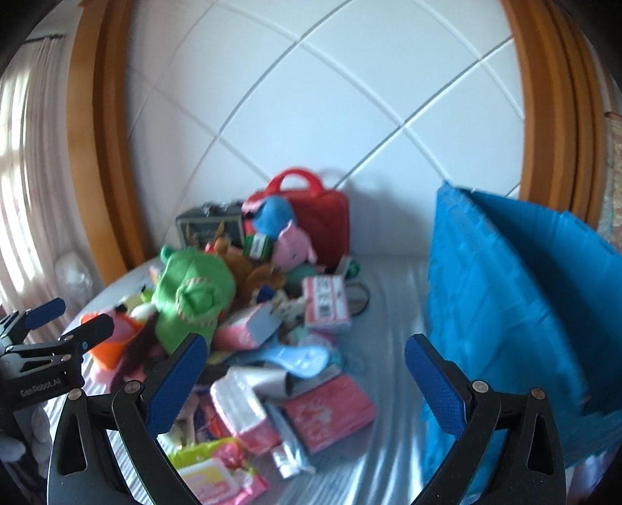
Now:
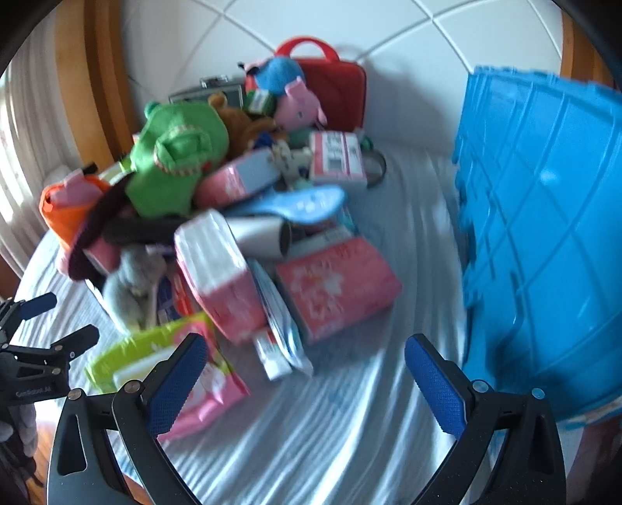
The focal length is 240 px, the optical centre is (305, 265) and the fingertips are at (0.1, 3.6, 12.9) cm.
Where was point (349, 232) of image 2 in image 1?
[338, 368]
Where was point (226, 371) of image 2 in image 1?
[253, 473]
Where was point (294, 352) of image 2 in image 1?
[300, 460]
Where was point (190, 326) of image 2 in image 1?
[225, 445]
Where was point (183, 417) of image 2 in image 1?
[223, 502]
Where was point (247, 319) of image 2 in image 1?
[267, 442]
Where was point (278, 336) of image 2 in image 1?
[289, 452]
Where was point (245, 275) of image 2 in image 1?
[266, 422]
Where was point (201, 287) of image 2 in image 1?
[237, 430]
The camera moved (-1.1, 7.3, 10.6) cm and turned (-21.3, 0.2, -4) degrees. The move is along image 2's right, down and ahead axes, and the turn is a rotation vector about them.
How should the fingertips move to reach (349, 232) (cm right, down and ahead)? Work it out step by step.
Same point in image 1: (338, 368)
Lens distortion: too large to triangulate
Depth by eye ≈ 30.3 cm
Right of the camera = (x - centre x) · depth / focal length = (349 - 305) · 30.3 / 240 = 5.6 cm
Down from the camera = (y - centre y) · depth / focal length = (232 - 265) · 30.3 / 240 = -4.2 cm
From the fingertips = (right, down, depth) - fingertips = (5.6, -4.2, 30.3) - (0.1, 3.6, 12.9) = (5.5, -7.8, 17.4) cm
Between the fingers? no
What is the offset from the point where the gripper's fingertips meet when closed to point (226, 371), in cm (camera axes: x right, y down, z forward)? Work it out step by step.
Same point in image 1: (253, 473)
Lens distortion: too large to triangulate
Depth by eye ≈ 20.4 cm
Right of the camera ≈ -7.5 cm
Down from the camera ≈ 10.1 cm
From the fingertips = (right, down, depth) - fingertips = (-7.5, 10.1, 20.4) - (0.1, 3.6, 12.9) = (-7.6, 6.5, 7.5) cm
Between the fingers? no
